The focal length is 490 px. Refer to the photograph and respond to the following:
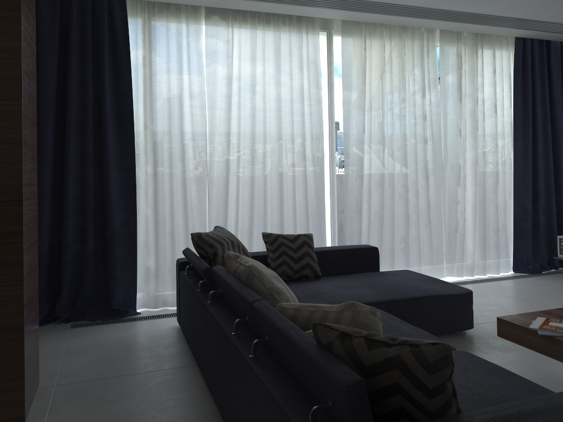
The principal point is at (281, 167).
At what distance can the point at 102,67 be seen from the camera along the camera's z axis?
385 cm

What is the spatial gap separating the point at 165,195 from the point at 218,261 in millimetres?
1230

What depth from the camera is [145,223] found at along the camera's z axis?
4.07 m

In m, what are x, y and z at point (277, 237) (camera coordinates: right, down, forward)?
(-0.03, 0.53, 3.69)

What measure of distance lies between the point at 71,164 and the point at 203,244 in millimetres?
1402

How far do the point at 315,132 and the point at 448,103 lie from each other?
1.50 m

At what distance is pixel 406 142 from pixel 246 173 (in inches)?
63.8

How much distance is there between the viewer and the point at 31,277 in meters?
2.40

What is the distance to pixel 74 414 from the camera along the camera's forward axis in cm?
227

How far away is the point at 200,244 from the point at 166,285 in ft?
3.99

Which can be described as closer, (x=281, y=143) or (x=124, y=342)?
(x=124, y=342)

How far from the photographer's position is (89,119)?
3.82 metres

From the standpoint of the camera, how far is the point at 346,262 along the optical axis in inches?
154

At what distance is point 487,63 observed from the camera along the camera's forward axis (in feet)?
17.0

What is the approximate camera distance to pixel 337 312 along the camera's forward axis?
5.63 feet

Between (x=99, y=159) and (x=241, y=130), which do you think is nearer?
(x=99, y=159)

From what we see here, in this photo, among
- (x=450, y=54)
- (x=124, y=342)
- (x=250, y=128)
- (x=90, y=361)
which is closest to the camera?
(x=90, y=361)

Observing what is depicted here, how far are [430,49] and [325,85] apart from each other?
1.19 meters

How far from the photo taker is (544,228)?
17.7 ft

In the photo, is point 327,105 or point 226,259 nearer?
point 226,259

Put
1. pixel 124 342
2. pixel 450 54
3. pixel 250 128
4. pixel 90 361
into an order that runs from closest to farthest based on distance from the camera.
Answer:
pixel 90 361 → pixel 124 342 → pixel 250 128 → pixel 450 54

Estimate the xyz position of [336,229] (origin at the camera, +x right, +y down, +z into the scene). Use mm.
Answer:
(528, 602, 4690)

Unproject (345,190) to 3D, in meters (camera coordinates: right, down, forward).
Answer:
(0.60, 0.22, 4.57)
